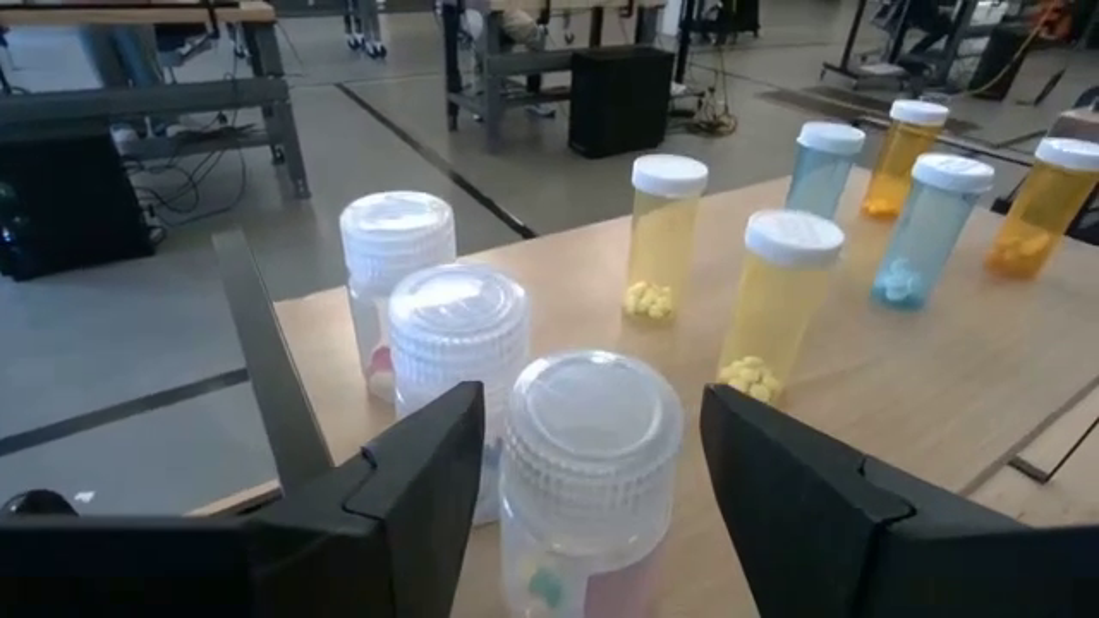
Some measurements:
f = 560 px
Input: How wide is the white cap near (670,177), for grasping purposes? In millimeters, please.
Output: roughly 25 mm
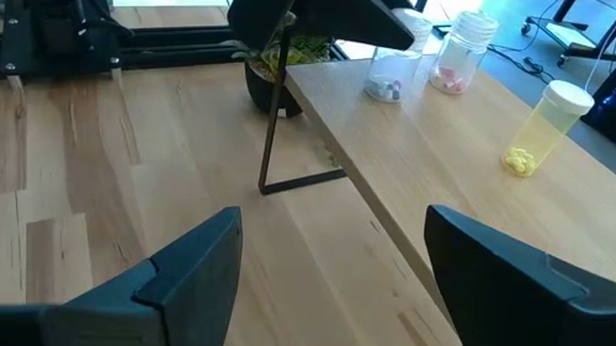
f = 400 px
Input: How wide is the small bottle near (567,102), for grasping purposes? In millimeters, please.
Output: roughly 24 mm
